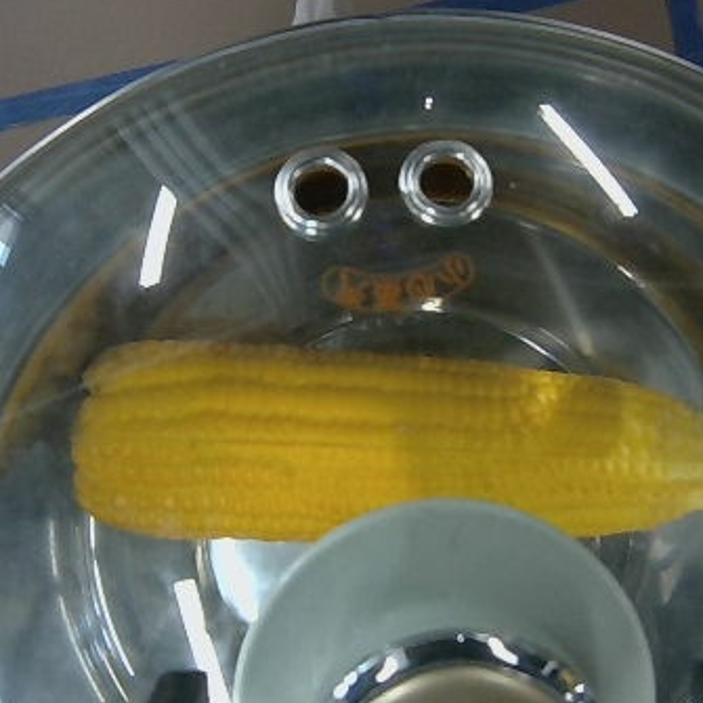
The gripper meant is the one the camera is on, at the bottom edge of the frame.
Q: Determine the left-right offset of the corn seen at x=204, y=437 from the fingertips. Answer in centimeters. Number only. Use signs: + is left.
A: 5.3
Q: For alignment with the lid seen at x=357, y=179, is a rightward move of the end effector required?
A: No.
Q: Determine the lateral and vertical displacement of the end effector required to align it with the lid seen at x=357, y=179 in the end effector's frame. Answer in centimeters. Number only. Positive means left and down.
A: 1.6, -8.9
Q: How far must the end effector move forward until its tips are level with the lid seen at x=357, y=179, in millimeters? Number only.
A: 59
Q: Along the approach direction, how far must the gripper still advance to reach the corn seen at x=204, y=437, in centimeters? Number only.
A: 7.6
